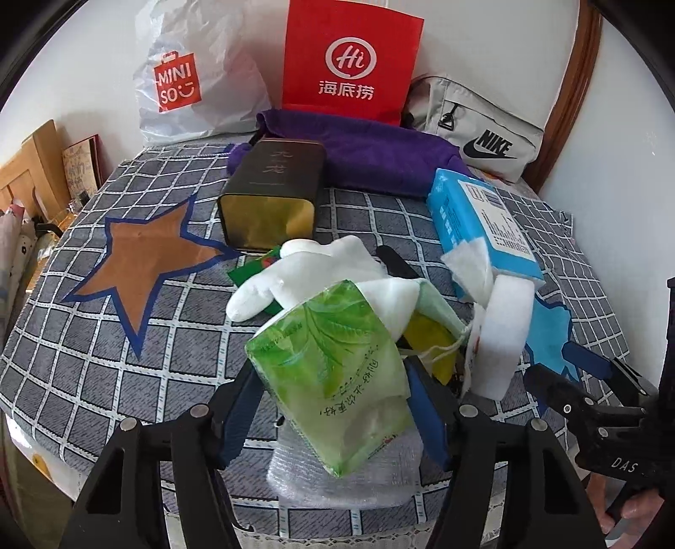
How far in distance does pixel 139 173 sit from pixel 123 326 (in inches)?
10.48

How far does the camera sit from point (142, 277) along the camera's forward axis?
187 mm

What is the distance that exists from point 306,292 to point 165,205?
23.3 cm

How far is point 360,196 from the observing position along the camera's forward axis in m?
0.295

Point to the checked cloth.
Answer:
[84,359]

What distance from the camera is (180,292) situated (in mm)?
186

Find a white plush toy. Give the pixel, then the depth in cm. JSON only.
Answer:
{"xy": [295, 270], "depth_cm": 15.5}

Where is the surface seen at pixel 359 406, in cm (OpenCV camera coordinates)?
(1.1, 4.6, 10.0)

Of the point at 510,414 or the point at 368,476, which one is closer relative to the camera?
the point at 368,476

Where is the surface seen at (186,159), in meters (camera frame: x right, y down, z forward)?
(-0.224, -0.205, 0.311)

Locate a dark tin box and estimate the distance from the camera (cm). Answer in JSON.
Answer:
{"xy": [270, 199], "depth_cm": 18.0}

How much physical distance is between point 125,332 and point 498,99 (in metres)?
0.718

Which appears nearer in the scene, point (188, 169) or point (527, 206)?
point (188, 169)

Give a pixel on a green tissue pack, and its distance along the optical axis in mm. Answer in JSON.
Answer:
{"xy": [333, 372], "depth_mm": 100}

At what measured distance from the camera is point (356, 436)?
0.320 ft

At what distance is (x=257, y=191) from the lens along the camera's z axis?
17.9cm

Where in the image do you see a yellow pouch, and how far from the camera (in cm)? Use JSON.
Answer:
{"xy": [430, 342], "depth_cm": 15.8}

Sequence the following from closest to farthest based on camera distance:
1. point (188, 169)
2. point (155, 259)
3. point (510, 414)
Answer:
point (510, 414) < point (155, 259) < point (188, 169)

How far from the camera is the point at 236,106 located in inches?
12.66

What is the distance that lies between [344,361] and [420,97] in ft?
1.764

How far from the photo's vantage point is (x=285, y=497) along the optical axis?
11.6 centimetres

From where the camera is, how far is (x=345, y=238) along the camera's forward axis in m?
0.193
